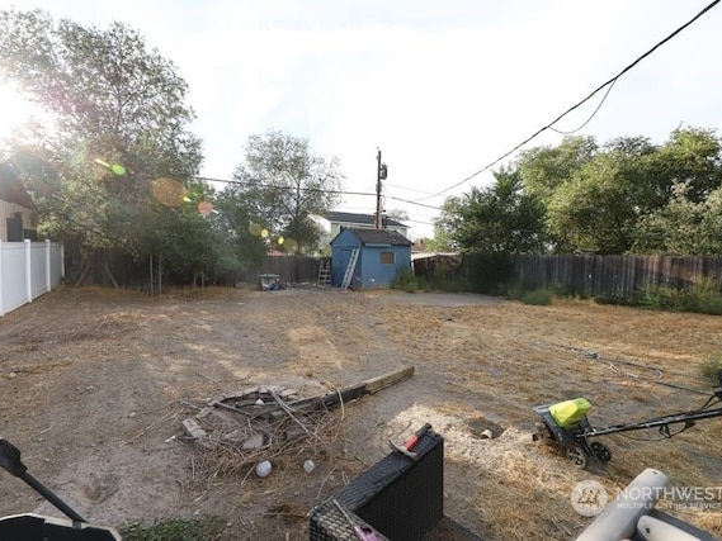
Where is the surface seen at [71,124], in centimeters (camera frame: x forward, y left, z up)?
(1022, 809, 406)

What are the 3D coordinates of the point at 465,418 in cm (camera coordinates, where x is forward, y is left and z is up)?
(317, -85, -123)

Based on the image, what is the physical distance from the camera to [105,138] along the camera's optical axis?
33.8 feet

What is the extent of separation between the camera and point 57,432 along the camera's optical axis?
2.77 meters

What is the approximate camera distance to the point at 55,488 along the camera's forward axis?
213 cm

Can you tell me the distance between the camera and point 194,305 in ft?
31.2

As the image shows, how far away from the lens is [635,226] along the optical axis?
1365 cm

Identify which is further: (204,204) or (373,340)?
(204,204)

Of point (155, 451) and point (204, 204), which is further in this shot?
point (204, 204)

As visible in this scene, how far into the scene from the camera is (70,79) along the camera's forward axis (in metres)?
9.81

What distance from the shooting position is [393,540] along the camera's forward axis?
1.65m

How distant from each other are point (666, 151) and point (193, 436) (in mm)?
17973

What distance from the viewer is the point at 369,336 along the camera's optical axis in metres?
6.39

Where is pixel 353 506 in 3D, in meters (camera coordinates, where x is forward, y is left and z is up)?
(1.41, 0.03, -0.88)

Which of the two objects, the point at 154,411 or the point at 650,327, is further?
the point at 650,327

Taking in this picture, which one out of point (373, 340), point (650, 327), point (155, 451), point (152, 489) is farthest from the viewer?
point (650, 327)

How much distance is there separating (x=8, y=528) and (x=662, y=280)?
12473 mm

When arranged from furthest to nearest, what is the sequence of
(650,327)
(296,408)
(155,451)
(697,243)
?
(697,243), (650,327), (296,408), (155,451)

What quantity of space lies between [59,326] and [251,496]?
20.1ft

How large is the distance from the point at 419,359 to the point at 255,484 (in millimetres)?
3081

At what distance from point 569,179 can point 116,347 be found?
19.9m

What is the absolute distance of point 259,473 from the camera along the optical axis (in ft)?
7.69

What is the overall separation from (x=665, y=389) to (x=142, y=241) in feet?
38.1
